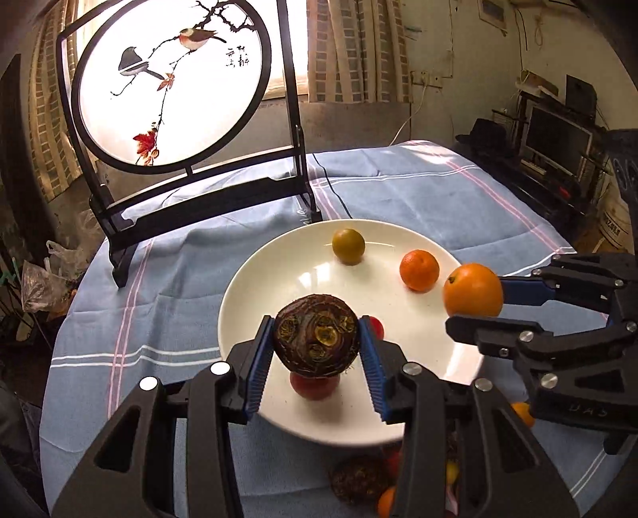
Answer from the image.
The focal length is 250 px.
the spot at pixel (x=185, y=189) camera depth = 49.9 cm
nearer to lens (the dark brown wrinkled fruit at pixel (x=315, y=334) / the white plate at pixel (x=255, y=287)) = The dark brown wrinkled fruit
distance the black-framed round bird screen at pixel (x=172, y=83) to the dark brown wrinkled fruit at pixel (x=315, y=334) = 35.3 cm
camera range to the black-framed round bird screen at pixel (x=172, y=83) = 22.1 cm
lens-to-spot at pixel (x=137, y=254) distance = 35.6 cm
